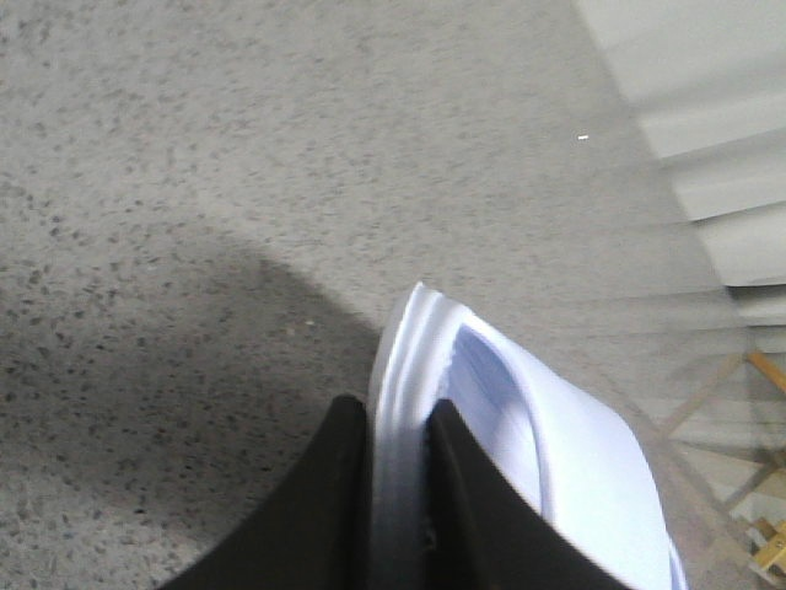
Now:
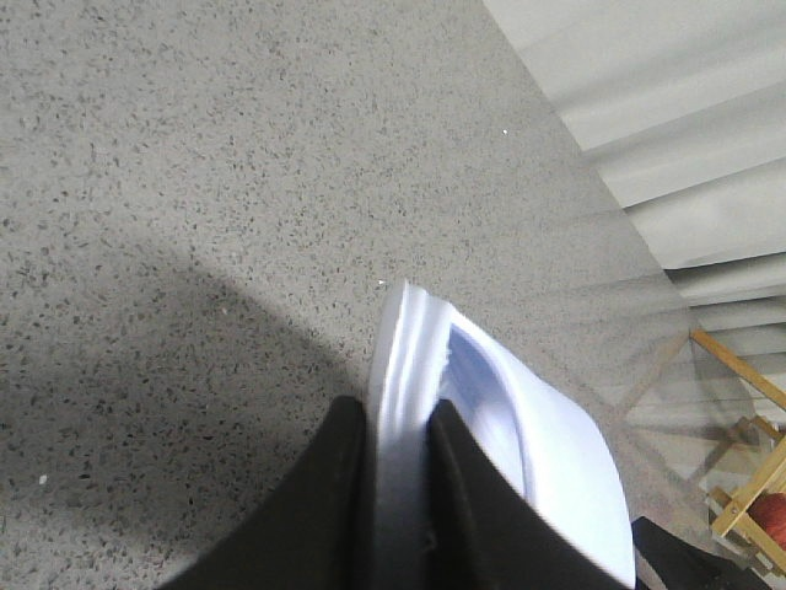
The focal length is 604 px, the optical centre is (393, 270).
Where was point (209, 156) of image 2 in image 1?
[287, 163]
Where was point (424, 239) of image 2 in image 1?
[494, 253]
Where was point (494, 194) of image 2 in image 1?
[567, 205]
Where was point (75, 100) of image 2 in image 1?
[155, 99]
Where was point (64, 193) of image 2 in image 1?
[137, 203]
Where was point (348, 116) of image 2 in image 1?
[429, 119]
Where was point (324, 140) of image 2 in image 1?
[403, 146]
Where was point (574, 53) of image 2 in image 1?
[663, 55]
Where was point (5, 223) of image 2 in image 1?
[75, 235]
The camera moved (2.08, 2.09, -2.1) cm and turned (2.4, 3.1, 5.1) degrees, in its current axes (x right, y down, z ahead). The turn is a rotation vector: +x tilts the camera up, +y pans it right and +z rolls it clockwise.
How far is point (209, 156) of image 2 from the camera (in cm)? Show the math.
In image 1: (287, 163)
Lens distortion: small
Without the rotation = (287, 163) rotated by (-2.4, -3.1, -5.1) degrees = (246, 199)
Parallax in y = 199 - 156 = 43 px
Pixels from centre = 199 - 270 = -71 px
Depth = (focal length * move down - pixels from centre * move ahead) / parallax = (604 * 2.09 - (-71) * (-2.1)) / 43 = (1262.36 - 149.1) / 43 = 1113.26 / 43 = 25.9 cm
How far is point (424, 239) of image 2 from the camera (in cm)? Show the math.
In image 1: (494, 253)
Lens distortion: small
Without the rotation = (494, 253) rotated by (-2.4, -3.1, -5.1) degrees = (460, 271)
Parallax in x = 460 - 424 = 36 px
Pixels from centre = 460 - 393 = 67 px
Depth = (focal length * move right - pixels from centre * move ahead) / parallax = (604 * 2.08 - 67 * (-2.1)) / 36 = (1256.32 - (-140.7)) / 36 = 1397.02 / 36 = 38.8 cm
